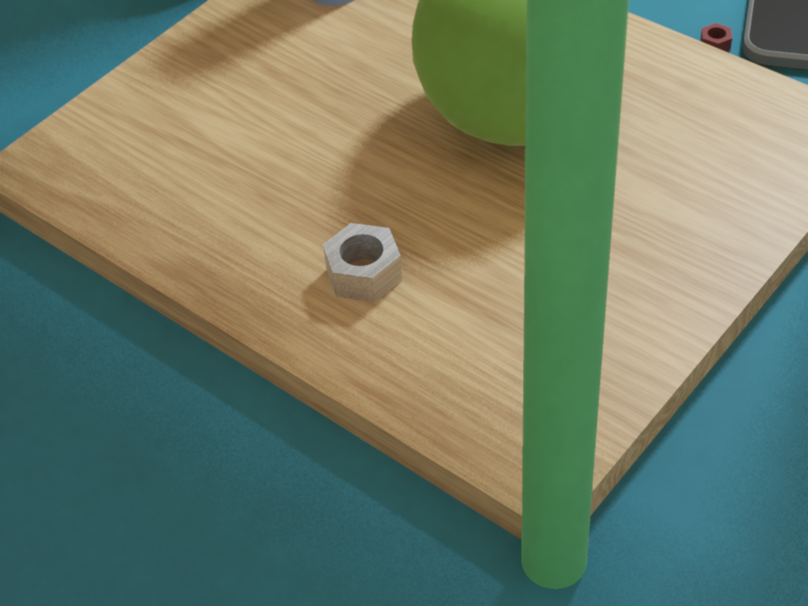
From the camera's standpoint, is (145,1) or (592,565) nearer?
(592,565)

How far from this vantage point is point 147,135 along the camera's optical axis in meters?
0.590

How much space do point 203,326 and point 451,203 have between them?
0.108 m

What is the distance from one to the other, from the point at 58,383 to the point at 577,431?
8.63 inches

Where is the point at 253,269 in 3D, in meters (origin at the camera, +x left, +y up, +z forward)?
(0.057, 0.013, 0.536)

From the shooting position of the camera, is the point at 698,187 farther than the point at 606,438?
Yes

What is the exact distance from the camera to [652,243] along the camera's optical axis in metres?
0.533

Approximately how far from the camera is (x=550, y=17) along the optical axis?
11.34 inches

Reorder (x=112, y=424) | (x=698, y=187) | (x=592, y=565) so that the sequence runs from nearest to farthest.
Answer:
(x=592, y=565) < (x=112, y=424) < (x=698, y=187)

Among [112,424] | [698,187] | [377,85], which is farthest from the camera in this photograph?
[377,85]

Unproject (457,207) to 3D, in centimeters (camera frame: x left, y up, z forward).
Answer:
(-2.1, 3.7, 55.2)

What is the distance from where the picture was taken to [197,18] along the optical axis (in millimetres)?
642

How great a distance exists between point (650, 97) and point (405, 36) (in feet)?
0.370

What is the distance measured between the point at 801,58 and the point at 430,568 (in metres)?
0.292

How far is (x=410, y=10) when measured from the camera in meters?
0.636

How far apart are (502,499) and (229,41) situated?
27.0 centimetres

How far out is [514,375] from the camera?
1.624 feet

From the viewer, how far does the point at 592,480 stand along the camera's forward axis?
42.1 centimetres

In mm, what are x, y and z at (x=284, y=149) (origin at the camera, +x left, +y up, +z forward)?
(49, 63, 580)

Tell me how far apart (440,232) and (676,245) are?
89 mm

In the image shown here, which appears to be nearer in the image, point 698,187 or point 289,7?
point 698,187

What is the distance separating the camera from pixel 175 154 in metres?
0.582

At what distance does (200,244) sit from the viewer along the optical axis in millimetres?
546
